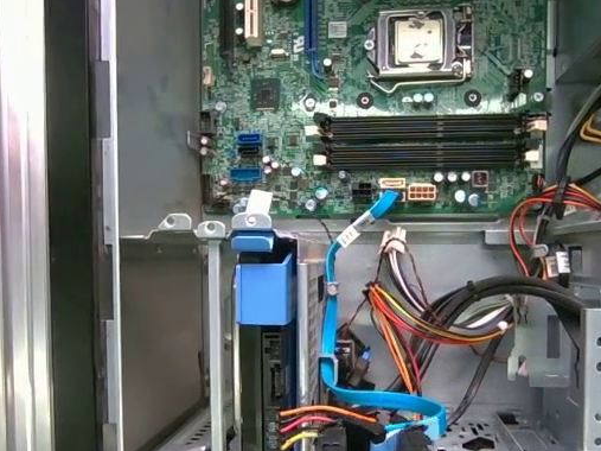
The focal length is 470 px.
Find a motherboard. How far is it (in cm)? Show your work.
Location: (351, 90)
Endpoints: (203, 97), (545, 97)
Apparent size = 545 - 203 = 342 px
Actual size: about 24.6 cm
Depth = focal length * actual size / apparent size = 470 * 24.6 / 342 = 33.8 cm
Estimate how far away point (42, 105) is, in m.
0.379
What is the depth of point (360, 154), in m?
0.332
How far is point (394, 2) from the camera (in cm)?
33.3
